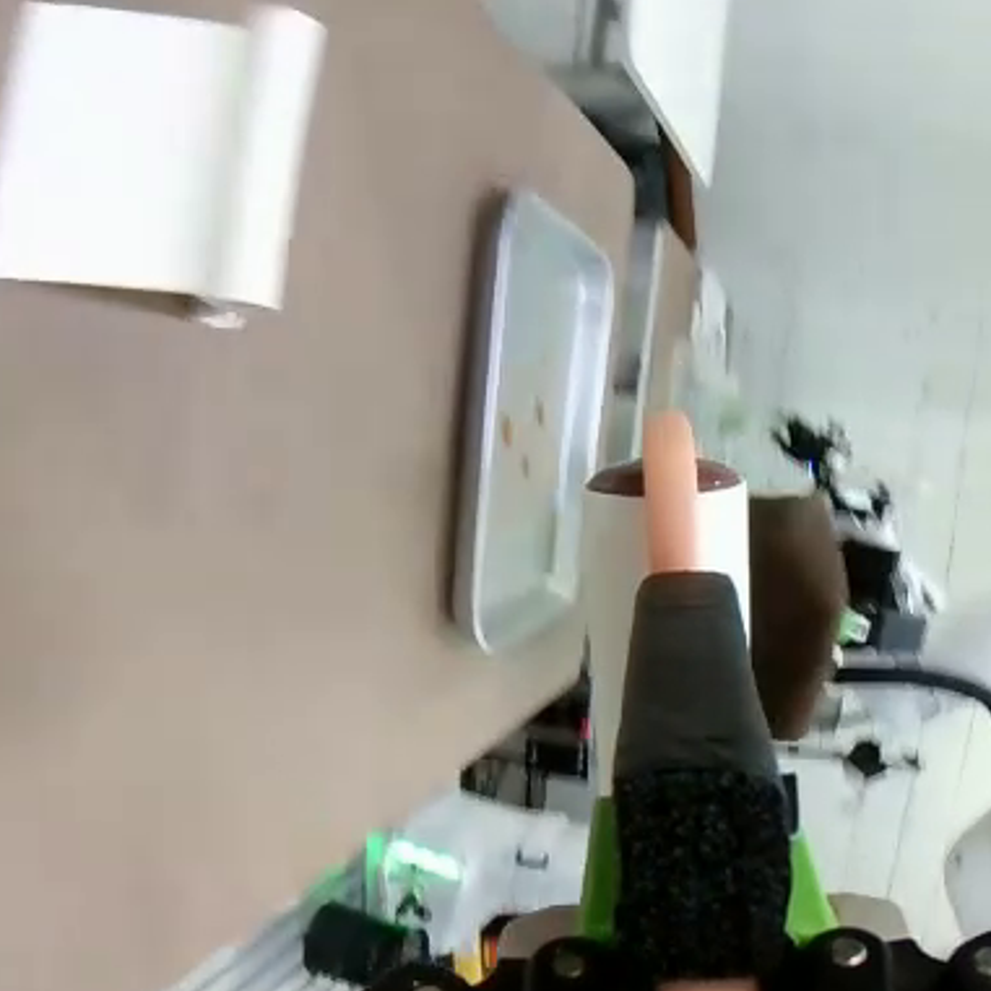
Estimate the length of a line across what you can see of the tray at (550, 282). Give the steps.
Actual size ≈ 37.0 cm
Opposite edges: (506, 645), (559, 214)
Size in the image = √((559 - 506)² + (645 - 214)²) = 434 px
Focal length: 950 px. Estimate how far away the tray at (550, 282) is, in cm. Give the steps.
Distance = focal length · actual size / size in the image = 950 · 37.0 / 434 = 81.0 cm
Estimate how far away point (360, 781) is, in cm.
60.9
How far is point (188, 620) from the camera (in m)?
0.415
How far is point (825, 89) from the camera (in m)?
3.366
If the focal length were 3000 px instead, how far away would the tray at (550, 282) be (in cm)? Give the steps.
Distance = focal length · actual size / size in the image = 3000 · 37.0 / 434 = 255.8 cm
